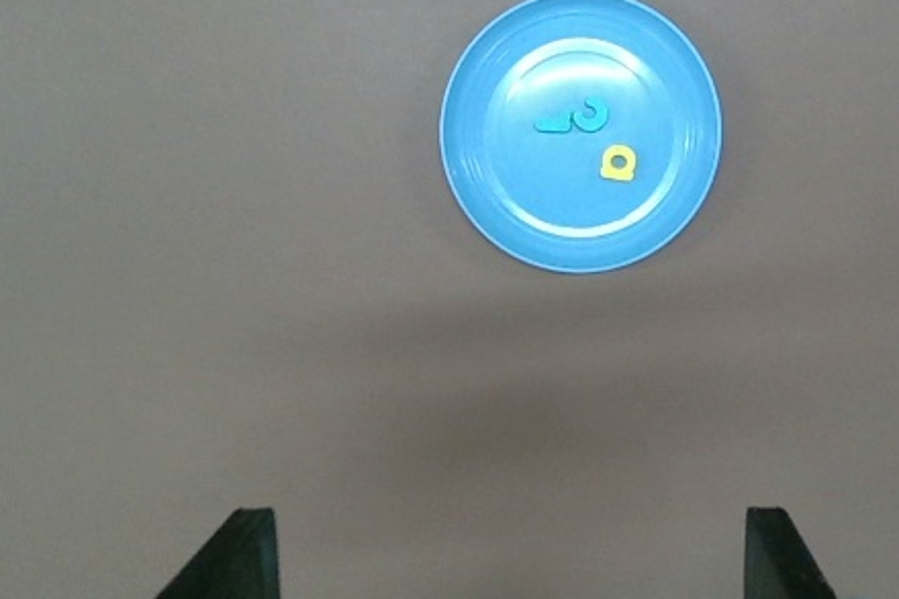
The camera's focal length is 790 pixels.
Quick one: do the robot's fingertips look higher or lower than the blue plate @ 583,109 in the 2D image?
lower

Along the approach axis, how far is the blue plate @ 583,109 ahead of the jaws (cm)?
about 42 centimeters

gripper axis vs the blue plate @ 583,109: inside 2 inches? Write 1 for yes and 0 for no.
0

